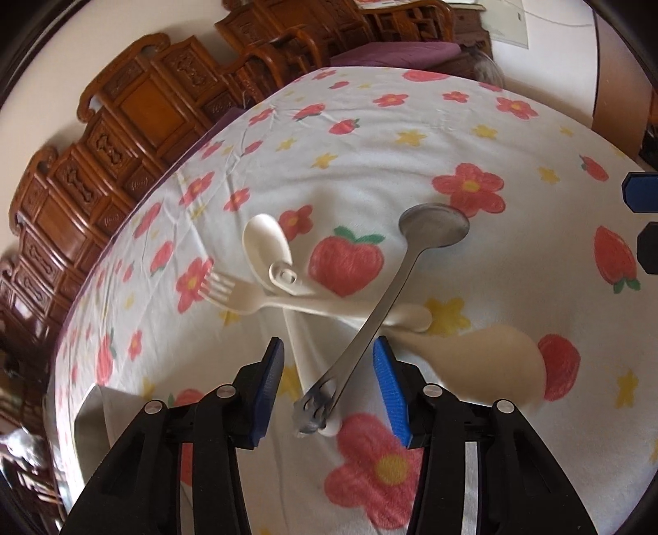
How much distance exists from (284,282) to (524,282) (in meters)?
0.143

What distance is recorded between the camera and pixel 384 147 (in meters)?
0.202

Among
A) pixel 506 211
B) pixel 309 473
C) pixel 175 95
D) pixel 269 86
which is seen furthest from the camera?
pixel 175 95

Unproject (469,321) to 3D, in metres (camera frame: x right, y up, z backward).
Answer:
(0.073, -0.021, -0.115)

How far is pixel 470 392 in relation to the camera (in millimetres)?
93

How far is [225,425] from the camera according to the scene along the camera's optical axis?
0.062 m

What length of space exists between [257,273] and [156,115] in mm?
1098

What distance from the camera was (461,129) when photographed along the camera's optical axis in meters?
0.182

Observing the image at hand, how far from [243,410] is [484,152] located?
233 millimetres

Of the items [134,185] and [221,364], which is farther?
[134,185]

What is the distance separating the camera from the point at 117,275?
313mm

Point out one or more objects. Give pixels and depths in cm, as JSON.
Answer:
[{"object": "metal spoon", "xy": [394, 283], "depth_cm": 13.1}, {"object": "fork", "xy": [246, 294], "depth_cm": 17.2}, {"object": "flowered tablecloth", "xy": [411, 136], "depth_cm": 19.8}, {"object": "small spoon", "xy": [267, 243], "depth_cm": 17.4}, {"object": "large cream spoon", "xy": [485, 362], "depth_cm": 9.5}]

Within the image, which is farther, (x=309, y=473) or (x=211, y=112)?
(x=211, y=112)

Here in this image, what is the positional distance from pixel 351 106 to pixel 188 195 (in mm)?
258

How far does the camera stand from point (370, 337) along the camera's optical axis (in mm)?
122

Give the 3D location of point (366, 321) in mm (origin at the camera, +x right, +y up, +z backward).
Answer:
(19, -21, -126)

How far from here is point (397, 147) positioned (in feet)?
0.642

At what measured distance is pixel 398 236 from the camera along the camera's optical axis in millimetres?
154
